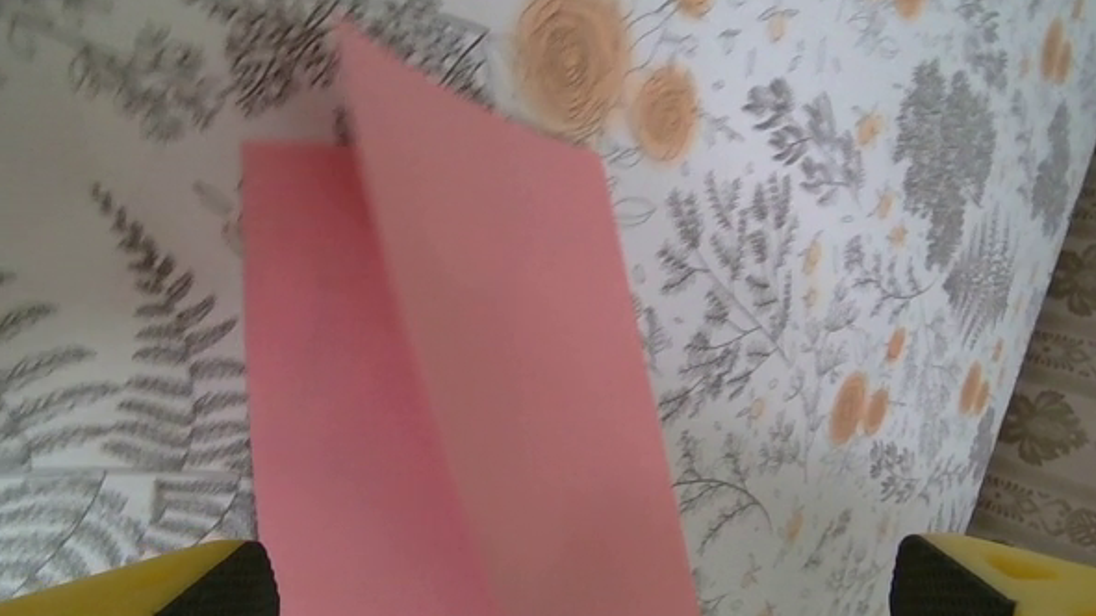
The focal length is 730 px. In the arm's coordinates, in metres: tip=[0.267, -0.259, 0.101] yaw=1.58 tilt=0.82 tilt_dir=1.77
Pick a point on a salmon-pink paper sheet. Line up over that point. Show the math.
Salmon-pink paper sheet: pixel (494, 590)
Going straight down, the gripper lands at: (283, 386)
Error right in the image ≈ 0.039 m
Error up in the image ≈ -0.066 m
Image right, in the arm's axes = (cos(yaw), sin(yaw)) = (cos(1.58), sin(1.58)) = (-0.009, 1.000)
Image up, in the arm's axes = (-sin(yaw), cos(yaw)) = (-1.000, -0.009)
Move = error right · image right + error up · image up = 0.039 · (-0.009, 1.000) + (-0.066) · (-1.000, -0.009) = (0.066, 0.040) m
Target = tip + move = (0.267, -0.259) + (0.066, 0.040) = (0.333, -0.219) m
Distance to move = √(0.066² + 0.040²) = 0.077 m
Already lined up (within 0.02 m)? 0.077 ≥ 0.02, so no
